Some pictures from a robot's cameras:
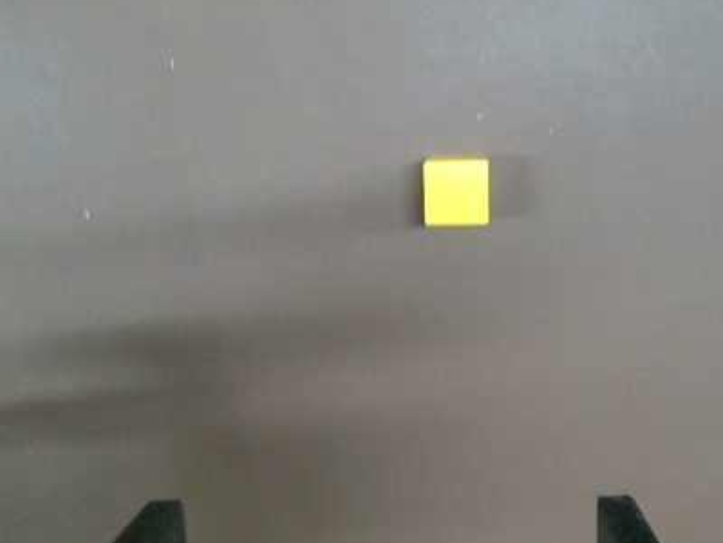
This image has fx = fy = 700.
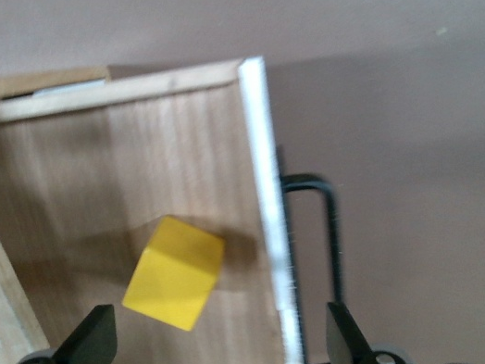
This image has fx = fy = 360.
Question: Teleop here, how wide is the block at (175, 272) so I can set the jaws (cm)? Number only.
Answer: 4.3

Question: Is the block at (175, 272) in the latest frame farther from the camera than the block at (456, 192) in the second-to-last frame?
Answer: no

